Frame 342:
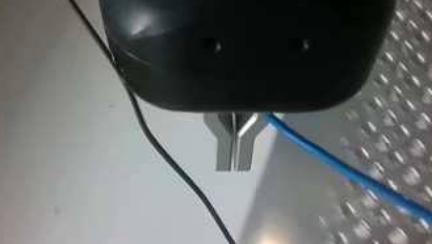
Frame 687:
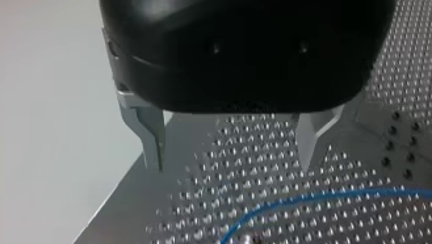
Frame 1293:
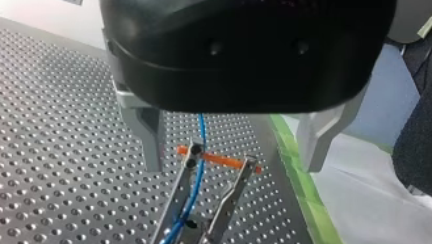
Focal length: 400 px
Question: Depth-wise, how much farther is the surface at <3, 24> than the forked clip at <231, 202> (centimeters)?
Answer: 53 centimeters

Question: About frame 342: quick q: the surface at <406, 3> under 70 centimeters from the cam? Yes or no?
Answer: yes

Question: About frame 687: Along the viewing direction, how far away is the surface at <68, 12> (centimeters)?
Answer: 52 centimeters

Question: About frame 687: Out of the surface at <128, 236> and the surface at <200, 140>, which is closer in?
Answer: the surface at <128, 236>

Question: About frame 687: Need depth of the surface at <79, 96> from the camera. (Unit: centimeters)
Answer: 45 centimeters

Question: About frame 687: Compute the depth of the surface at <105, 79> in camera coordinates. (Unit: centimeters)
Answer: 47 centimeters

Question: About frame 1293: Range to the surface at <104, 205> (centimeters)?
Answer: 37 centimeters

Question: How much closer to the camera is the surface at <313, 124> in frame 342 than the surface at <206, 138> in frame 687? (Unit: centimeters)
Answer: 16 centimeters

